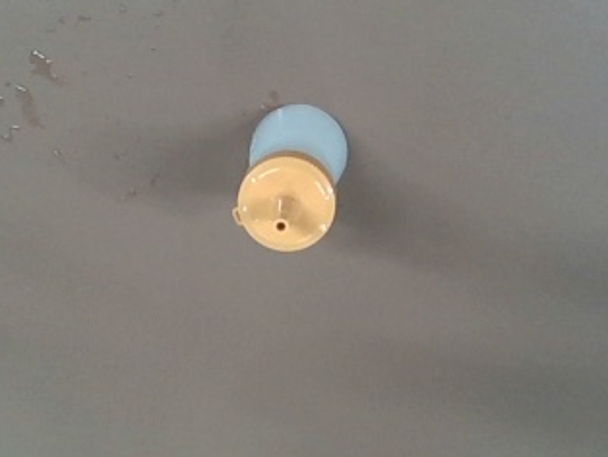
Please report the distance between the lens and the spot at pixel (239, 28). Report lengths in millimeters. 533 mm.
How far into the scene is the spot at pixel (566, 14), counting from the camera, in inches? 20.6 in.
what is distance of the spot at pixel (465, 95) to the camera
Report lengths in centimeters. 54.1 cm.
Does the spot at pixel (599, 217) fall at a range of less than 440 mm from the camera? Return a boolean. False
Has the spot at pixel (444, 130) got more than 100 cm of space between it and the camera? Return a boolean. False
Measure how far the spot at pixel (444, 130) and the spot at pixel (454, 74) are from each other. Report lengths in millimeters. 40 mm.
